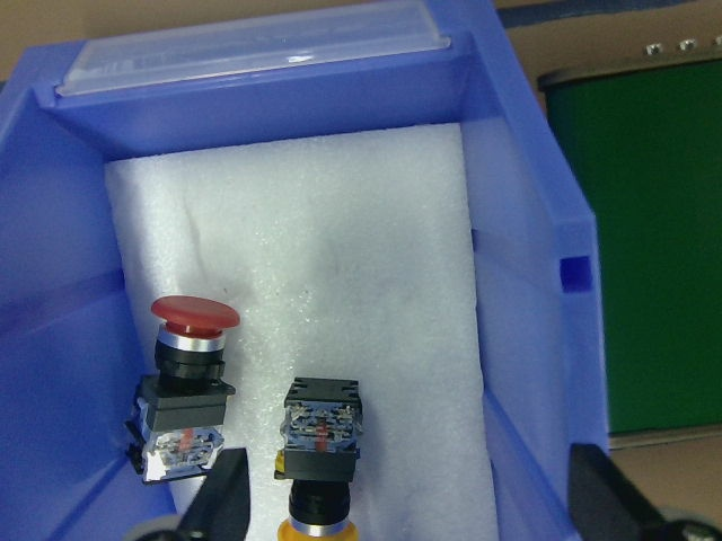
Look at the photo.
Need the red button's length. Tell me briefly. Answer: 0.036 m.
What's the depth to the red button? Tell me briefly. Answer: Its depth is about 0.218 m.
